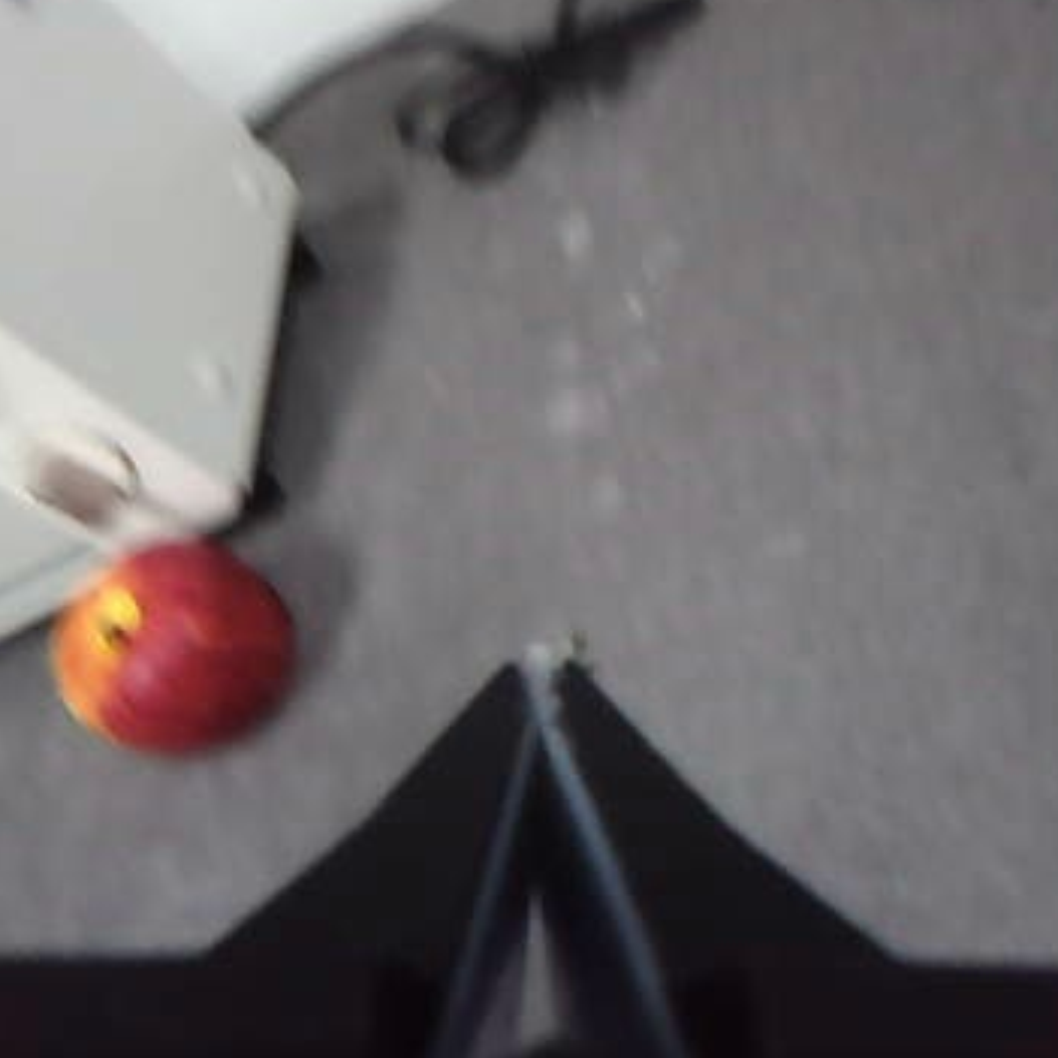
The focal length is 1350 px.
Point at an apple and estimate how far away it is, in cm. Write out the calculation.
Position in the image: (176, 646)
Endpoints: (91, 731), (264, 576)
Apparent size = √((264 − 91)² + (731 − 576)²) = 232 px
True size ≈ 7.4 cm
Distance from the camera = focal length × true size ÷ apparent size = 1350 × 7.4 ÷ 232 = 43.1 cm
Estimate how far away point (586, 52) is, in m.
0.58
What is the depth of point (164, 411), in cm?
49.1
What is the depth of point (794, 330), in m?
0.43
